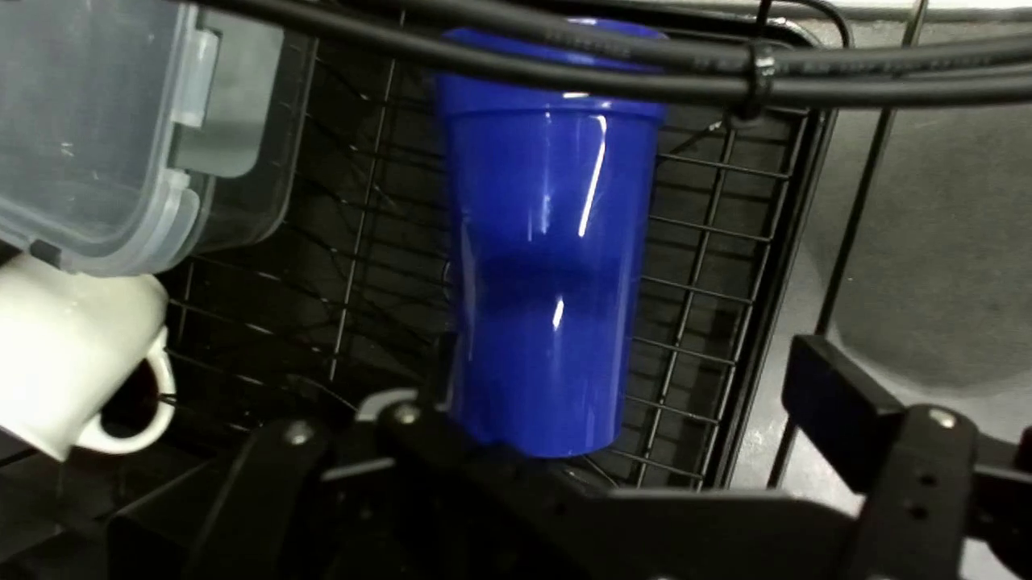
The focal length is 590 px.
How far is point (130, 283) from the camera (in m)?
0.32
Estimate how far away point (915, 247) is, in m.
0.28
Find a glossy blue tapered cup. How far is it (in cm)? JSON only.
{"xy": [551, 242], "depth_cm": 20.9}
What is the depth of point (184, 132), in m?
0.19
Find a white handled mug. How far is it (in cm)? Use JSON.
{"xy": [72, 346], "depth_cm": 29.1}
